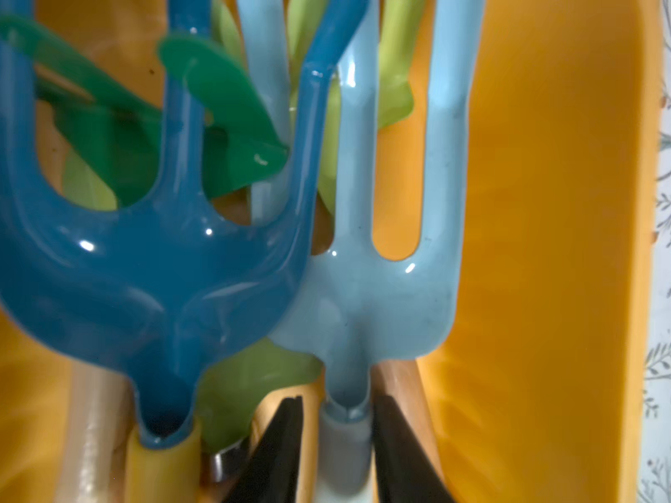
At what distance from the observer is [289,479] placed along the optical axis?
2.73 inches

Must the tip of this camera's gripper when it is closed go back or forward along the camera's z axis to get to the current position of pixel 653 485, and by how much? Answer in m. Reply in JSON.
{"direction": "forward", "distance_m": 0.078}

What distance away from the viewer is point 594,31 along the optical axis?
65 millimetres

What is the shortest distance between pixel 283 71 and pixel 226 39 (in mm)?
19

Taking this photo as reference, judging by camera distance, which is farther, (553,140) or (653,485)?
(653,485)

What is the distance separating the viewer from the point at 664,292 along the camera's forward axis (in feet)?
0.54

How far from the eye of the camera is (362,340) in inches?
3.47

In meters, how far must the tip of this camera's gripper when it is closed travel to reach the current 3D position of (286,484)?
0.03

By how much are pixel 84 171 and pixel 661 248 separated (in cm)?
27.1

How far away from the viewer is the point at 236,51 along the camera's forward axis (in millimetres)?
79

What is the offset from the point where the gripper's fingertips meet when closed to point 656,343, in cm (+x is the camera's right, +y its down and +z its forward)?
(18.8, 0.0, 7.1)

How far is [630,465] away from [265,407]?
0.318 ft

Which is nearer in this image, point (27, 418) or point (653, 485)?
point (27, 418)

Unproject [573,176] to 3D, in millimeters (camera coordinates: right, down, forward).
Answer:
(60, -18, 72)

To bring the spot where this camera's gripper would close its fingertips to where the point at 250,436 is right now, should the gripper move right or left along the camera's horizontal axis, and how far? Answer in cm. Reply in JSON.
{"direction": "left", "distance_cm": 2.7}

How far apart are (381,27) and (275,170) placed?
0.182 ft

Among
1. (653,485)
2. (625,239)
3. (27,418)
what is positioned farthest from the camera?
(653,485)

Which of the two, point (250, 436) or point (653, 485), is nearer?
point (250, 436)

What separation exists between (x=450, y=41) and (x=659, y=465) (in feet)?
0.85

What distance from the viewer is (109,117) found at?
8.0 centimetres

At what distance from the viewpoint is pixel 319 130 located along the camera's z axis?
8.2cm

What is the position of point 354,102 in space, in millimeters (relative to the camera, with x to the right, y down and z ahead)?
(5, -40, 80)

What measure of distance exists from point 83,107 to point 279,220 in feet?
0.20

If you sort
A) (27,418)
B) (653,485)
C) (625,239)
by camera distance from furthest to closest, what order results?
1. (653,485)
2. (27,418)
3. (625,239)

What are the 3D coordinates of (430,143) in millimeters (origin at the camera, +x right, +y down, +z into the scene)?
(29, -31, 87)

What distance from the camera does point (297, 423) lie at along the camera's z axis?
3.29 inches

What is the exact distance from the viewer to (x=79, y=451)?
78 millimetres
